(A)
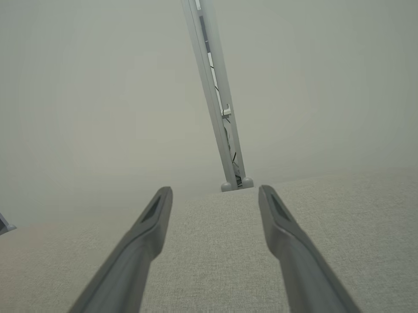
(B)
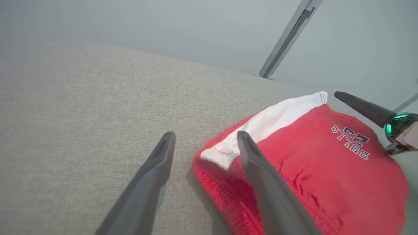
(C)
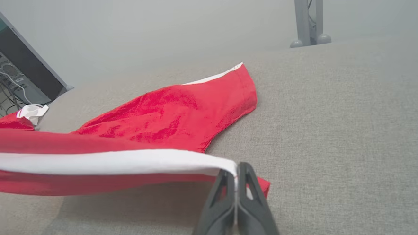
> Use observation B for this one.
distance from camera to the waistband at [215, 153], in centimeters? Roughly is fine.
12 centimeters.
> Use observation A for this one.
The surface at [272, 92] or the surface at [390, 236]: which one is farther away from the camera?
The surface at [272, 92].
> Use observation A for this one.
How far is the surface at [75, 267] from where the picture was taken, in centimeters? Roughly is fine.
33 centimeters.
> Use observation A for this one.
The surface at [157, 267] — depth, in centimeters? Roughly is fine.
29 centimeters.
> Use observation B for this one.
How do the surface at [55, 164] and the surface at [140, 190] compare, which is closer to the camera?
The surface at [140, 190].
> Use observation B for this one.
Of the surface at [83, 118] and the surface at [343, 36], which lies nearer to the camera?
The surface at [83, 118].
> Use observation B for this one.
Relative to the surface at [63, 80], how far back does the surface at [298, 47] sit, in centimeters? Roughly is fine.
44 centimeters.
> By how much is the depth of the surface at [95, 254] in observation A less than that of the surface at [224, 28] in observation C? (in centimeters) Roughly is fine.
40 centimeters.
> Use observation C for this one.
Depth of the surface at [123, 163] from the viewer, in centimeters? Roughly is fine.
13 centimeters.
